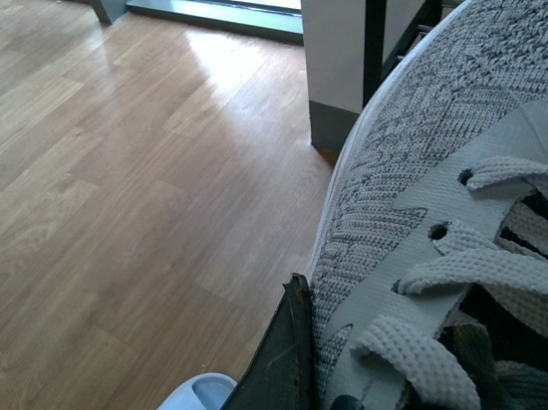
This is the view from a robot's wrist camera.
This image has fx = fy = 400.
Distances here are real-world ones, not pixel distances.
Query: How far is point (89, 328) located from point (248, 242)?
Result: Approx. 34.1 centimetres.
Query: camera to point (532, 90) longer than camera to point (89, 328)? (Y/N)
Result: N.
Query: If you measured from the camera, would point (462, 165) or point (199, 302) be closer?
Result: Point (462, 165).
